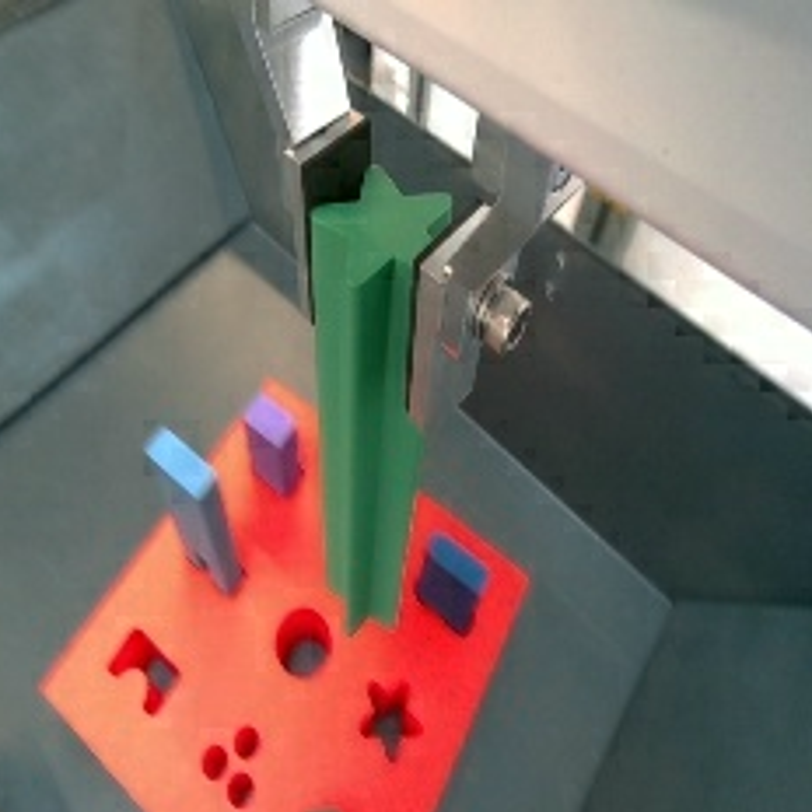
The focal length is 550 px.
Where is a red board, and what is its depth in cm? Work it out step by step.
Position in the image: (229, 761)
Endpoints: (137, 553), (443, 786)
Size in pixels = √((443 − 137)² + (786 − 553)²) = 385 px
Real size ≈ 23.1 cm
Depth = focal length × real size / size in pixels = 550 × 23.1 / 385 = 33.0 cm
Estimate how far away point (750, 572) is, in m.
0.37
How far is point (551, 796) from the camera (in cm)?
36.7
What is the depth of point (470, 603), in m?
0.33
